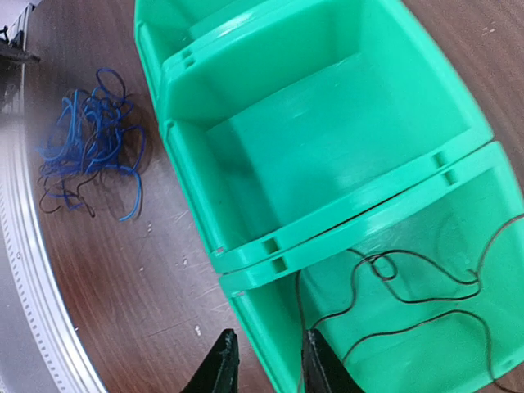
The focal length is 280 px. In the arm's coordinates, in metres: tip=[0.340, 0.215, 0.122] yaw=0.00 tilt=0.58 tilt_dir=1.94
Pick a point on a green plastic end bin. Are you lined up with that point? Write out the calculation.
Green plastic end bin: pixel (306, 110)
Spot straight below the gripper: (303, 285)
Error right in the image ≈ 0.007 m
Error up in the image ≈ 0.130 m
Image right, in the arm's axes = (cos(yaw), sin(yaw)) = (cos(0.00), sin(0.00)) = (1.000, 0.000)
Image up, in the arm's axes = (-sin(yaw), cos(yaw)) = (0.000, 1.000)
Move = error right × image right + error up × image up = 0.007 × (1.000, 0.000) + 0.130 × (0.000, 1.000) = (0.007, 0.130) m
Goal = tip + move = (0.340, 0.215) + (0.007, 0.130) = (0.347, 0.345) m
Length of the move = √(0.007² + 0.130²) = 0.130 m
Lined up (within 0.02 m)? 0.130 ≥ 0.02, so no
